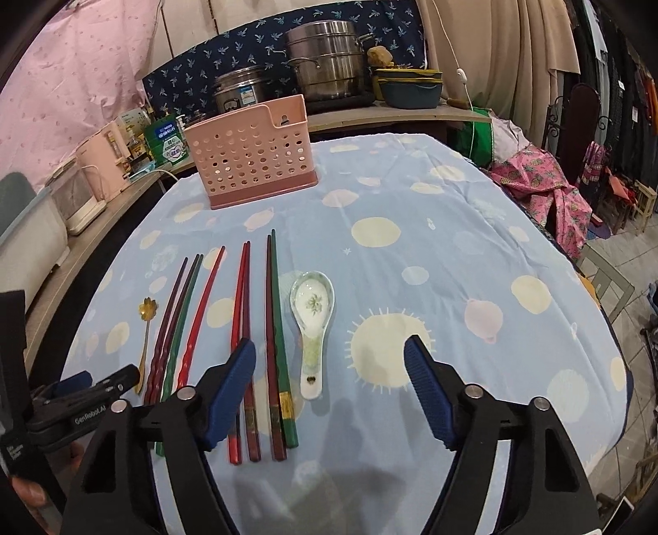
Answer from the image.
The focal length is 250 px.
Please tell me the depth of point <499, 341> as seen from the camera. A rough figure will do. about 162 millimetres
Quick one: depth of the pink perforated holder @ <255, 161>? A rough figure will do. about 336 millimetres
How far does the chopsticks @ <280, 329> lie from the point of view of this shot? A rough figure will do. about 201 millimetres
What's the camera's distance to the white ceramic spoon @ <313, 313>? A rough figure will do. about 209 millimetres
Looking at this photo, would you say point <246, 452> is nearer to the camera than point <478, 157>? yep
